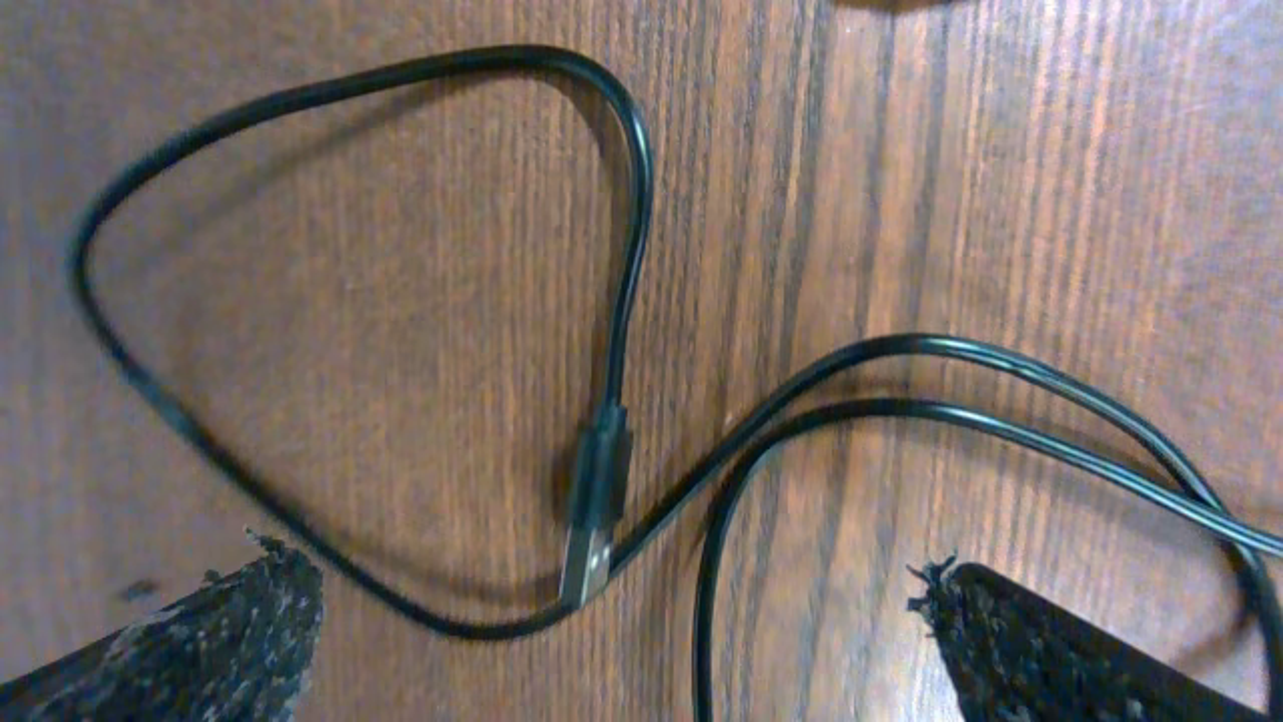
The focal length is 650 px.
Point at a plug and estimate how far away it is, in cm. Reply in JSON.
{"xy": [598, 482], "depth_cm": 11.5}
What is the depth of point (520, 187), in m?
0.115
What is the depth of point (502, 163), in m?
0.115
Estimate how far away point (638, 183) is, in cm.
11.2
